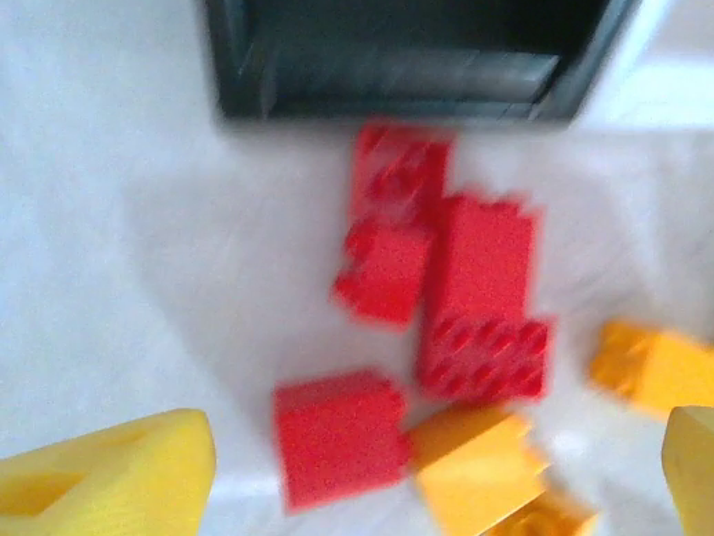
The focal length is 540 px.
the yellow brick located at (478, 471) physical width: 1.5in.
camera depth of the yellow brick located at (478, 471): 7.3in.
